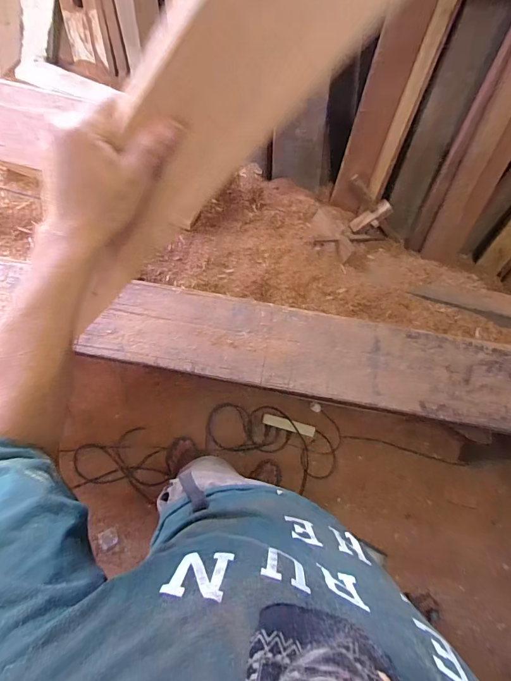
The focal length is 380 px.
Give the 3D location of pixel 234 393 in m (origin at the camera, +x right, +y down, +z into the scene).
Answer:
(-0.084, 0.217, 1.541)

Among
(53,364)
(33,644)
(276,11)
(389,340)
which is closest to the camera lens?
(33,644)

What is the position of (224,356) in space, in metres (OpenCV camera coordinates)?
(-0.071, 0.037, 0.862)

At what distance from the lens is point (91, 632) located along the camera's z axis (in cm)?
21.3

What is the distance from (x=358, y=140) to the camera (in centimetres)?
109.3

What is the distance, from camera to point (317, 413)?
59.43 inches

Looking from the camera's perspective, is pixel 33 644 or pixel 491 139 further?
pixel 491 139

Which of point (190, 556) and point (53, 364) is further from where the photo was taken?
point (53, 364)

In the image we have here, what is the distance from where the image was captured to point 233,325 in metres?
0.90

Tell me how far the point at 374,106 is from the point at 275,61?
91.6 cm

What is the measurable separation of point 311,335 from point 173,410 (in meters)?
0.85

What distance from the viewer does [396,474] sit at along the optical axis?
5.135 ft

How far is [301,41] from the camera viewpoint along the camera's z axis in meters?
0.26

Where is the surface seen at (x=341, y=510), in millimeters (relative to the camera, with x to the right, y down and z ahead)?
(348, 690, 1541)

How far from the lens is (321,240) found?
3.823ft

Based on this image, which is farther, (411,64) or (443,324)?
(443,324)

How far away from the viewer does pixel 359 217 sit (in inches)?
49.09

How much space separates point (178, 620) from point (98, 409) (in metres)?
1.47

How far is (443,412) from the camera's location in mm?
847

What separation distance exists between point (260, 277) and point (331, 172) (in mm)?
498

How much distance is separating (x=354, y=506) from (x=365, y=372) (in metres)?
0.93

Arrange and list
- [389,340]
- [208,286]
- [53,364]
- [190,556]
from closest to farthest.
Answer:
1. [190,556]
2. [53,364]
3. [389,340]
4. [208,286]

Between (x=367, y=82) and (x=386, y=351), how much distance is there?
70.3cm
